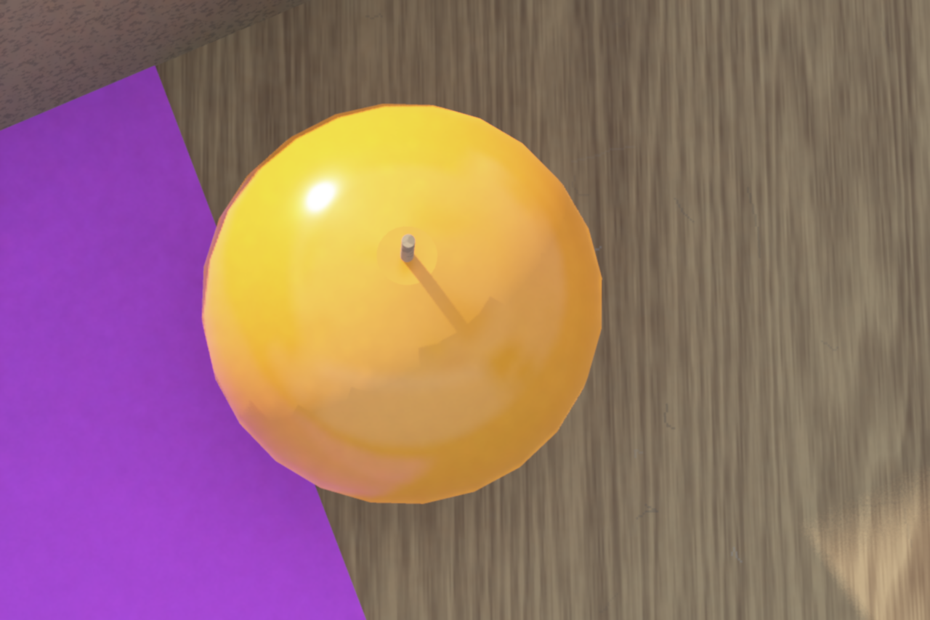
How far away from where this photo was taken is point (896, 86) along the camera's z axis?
64.3 cm

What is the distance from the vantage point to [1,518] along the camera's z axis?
0.611m

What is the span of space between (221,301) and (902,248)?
153 millimetres

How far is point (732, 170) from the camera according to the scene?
63.7cm

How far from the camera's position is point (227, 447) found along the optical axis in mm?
617

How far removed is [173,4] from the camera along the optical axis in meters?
0.607

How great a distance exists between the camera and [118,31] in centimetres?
60.7

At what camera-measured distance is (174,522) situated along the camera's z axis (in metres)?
0.612

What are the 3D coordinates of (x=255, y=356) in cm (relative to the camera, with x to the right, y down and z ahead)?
(-3.9, 0.9, 56.3)

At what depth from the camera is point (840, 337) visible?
629mm

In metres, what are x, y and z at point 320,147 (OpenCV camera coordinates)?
(-0.027, -0.031, 0.569)

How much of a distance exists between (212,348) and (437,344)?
50 millimetres

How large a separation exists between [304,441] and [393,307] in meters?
0.033

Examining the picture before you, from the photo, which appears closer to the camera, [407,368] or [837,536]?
[407,368]

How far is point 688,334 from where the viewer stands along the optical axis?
2.059 ft

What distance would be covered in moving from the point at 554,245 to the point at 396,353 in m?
0.038

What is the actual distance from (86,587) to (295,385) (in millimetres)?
79

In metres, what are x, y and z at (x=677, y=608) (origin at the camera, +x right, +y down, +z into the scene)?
(0.043, 0.061, 0.613)

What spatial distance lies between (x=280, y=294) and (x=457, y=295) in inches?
1.29

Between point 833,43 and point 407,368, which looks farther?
point 833,43

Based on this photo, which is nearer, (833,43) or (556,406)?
(556,406)
